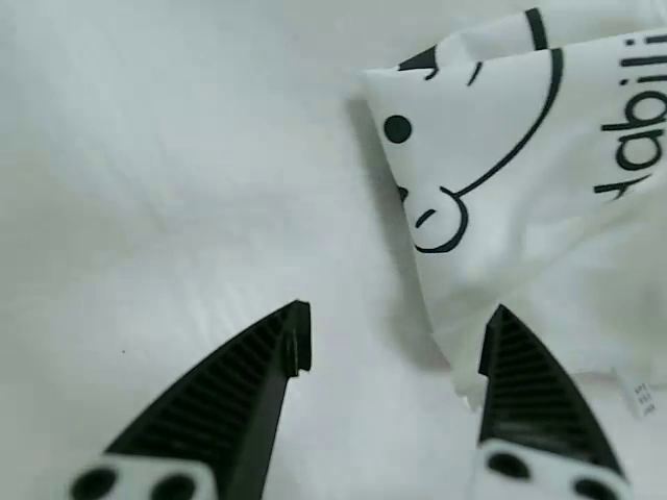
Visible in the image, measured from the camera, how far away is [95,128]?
207mm

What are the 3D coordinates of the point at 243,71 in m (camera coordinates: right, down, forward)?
(-0.037, -0.075, 0.196)

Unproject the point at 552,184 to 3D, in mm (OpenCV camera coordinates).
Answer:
(89, -27, 191)

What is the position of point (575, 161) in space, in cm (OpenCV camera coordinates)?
(9.6, -3.6, 18.8)

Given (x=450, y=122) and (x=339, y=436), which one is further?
(x=339, y=436)

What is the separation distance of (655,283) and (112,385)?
252mm

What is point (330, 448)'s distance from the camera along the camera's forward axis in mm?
233

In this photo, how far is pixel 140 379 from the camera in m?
0.233

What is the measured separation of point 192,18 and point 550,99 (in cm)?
14.6

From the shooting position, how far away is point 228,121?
201 millimetres

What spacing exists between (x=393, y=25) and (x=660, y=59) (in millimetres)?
99

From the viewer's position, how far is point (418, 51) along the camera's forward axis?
0.622 feet

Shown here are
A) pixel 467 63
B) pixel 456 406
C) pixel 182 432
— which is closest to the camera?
pixel 182 432

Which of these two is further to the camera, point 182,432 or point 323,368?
point 323,368

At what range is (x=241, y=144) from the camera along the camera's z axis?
0.203 metres

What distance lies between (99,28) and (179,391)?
0.567 feet

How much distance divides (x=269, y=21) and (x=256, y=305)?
122 mm

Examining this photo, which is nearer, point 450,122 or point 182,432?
point 182,432

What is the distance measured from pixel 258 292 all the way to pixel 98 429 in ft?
0.377

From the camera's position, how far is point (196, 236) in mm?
214

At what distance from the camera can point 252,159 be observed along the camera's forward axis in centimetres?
20.4

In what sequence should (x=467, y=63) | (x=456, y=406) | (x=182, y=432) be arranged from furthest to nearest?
(x=456, y=406) → (x=467, y=63) → (x=182, y=432)

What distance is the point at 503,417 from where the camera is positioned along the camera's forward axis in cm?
8.7
